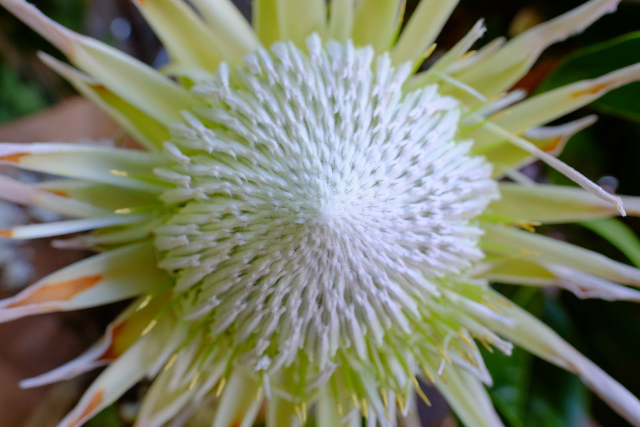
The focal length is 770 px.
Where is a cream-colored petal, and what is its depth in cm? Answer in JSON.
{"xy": [107, 343], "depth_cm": 17.9}
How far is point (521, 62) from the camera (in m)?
0.183
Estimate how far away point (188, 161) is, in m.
0.172
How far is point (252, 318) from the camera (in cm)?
17.5
